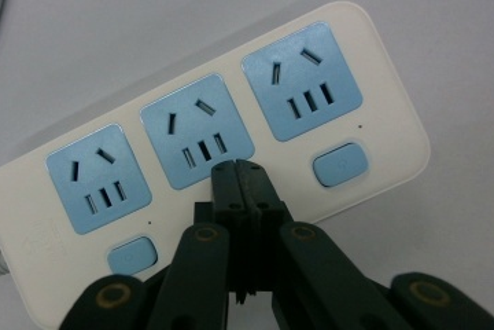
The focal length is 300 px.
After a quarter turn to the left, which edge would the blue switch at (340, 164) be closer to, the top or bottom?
Top.
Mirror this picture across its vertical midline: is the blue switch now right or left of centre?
Left.
